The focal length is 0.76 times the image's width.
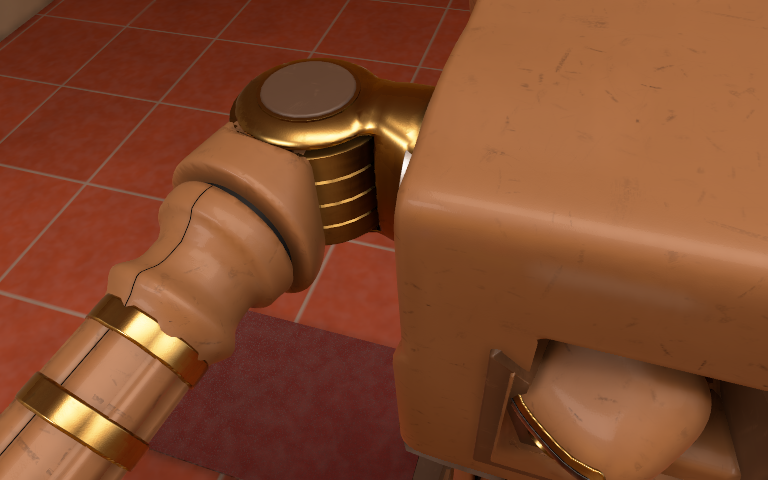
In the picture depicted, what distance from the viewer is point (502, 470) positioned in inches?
19.21

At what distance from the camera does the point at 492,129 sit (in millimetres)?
293

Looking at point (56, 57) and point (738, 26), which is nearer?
point (738, 26)

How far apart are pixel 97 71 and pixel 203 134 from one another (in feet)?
2.46

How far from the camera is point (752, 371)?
281 mm

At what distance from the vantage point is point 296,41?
272.3cm

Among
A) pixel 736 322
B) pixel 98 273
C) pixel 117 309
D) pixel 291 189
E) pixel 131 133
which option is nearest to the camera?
pixel 736 322

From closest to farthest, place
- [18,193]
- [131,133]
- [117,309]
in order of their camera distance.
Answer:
[117,309] → [18,193] → [131,133]

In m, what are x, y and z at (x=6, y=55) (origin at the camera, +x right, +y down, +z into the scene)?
(-1.791, -0.876, 2.786)

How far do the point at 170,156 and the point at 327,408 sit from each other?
1.24 metres

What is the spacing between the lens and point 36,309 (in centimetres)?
182.3

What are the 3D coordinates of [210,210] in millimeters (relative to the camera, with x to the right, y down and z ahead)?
(-93, -16, 314)

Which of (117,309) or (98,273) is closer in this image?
(117,309)

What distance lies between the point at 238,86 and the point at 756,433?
2.45m

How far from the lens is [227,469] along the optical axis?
145.5 cm

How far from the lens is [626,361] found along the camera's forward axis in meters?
0.33

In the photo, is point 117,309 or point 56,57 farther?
point 56,57

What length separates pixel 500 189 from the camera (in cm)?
27.0

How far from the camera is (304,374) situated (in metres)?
1.61

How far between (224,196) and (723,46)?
0.29 metres

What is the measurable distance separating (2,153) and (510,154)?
8.492ft

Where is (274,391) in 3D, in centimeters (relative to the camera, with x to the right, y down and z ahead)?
(-29.5, 40.8, 158.2)

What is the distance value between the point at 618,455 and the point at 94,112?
260.4 cm
